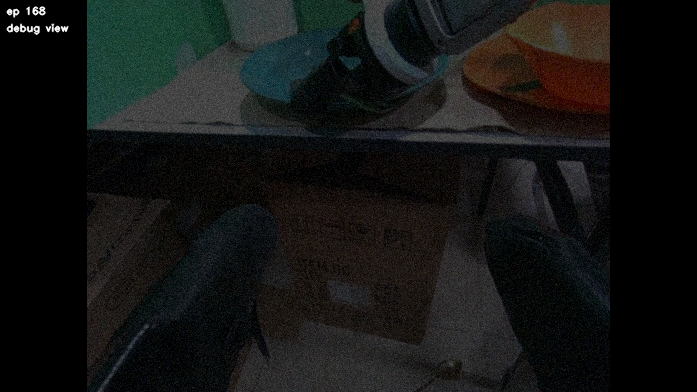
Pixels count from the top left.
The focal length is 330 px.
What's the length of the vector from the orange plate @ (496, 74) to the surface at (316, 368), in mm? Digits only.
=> 750
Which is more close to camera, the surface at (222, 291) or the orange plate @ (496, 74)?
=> surface at (222, 291)
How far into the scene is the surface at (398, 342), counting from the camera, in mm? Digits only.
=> 836
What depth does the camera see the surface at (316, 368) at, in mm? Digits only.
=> 806
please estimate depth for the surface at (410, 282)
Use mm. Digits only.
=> 682
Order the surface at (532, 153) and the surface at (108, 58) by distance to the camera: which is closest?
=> surface at (532, 153)
